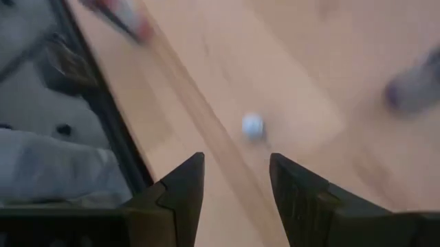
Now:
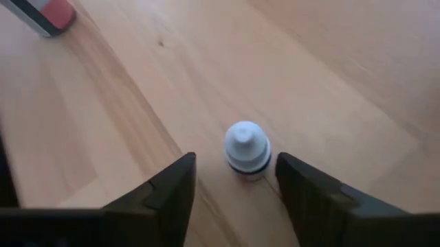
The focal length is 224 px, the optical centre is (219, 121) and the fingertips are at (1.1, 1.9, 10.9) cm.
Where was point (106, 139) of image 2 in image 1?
[179, 114]
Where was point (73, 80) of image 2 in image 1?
[155, 76]
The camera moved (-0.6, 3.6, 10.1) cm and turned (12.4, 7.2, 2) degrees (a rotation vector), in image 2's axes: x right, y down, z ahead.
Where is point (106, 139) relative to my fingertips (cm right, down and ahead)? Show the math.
Same point in image 1: (179, 114)
Lens distortion: small
Without the rotation = (179, 114) rotated by (-12.4, -7.2, -2) degrees = (149, 166)
Shift in x = 149 - 106 = 43 px
Pixels from centre = 149 - 219 = -70 px
Depth = (focal length * move right - pixels from centre * move ahead) / shift = (224 * (-0.6) - (-70) * 10.1) / 43 = (-134.4 - (-707)) / 43 = 572.6 / 43 = 13.3 cm
Right of the camera = (x - centre x) * depth / focal length = (106 - 219) * 13.3 / 224 = -6.7 cm
Down from the camera = (y - centre y) * depth / focal length = (139 - 121) * 13.3 / 224 = 1.1 cm
From the fingertips = (right, down, depth) - fingertips = (-6.7, 1.1, 13.3) - (1.1, 1.9, 10.9) = (-7.8, -0.8, 2.4) cm
Between the fingers? no
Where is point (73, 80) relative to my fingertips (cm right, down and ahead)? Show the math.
Same point in image 1: (155, 76)
Lens distortion: small
Without the rotation = (155, 76) rotated by (-12.4, -7.2, -2) degrees = (124, 127)
Shift in x = 124 - 73 = 51 px
Pixels from centre = 124 - 219 = -95 px
Depth = (focal length * move right - pixels from centre * move ahead) / shift = (224 * (-0.6) - (-95) * 10.1) / 51 = (-134.4 - (-959.5)) / 51 = 825.1 / 51 = 16.2 cm
Right of the camera = (x - centre x) * depth / focal length = (73 - 219) * 16.2 / 224 = -10.6 cm
Down from the camera = (y - centre y) * depth / focal length = (80 - 121) * 16.2 / 224 = -3.0 cm
From the fingertips = (right, down, depth) - fingertips = (-10.6, -3.0, 16.2) - (1.1, 1.9, 10.9) = (-11.7, -4.9, 5.3) cm
Between the fingers? no
